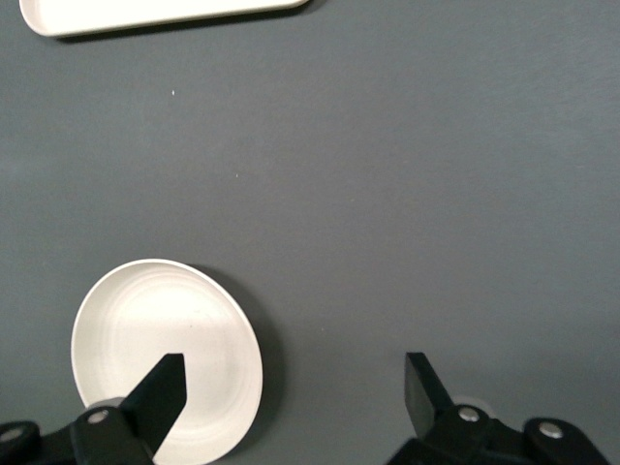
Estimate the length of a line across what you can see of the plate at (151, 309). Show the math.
Real span ~ 19.6 cm
Opposite edges: (88, 293), (250, 425)
Span in pixels = sqrt((250 - 88)**2 + (425 - 293)**2) = 209 px
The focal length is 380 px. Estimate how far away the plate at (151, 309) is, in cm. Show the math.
Distance from the camera = focal length * real span / span in pixels = 380 * 19.6 / 209 = 35.6 cm
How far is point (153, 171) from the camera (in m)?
0.36
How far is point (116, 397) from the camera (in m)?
0.38
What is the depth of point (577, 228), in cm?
28.8
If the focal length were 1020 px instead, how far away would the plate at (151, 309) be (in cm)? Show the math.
Distance from the camera = focal length * real span / span in pixels = 1020 * 19.6 / 209 = 95.7 cm
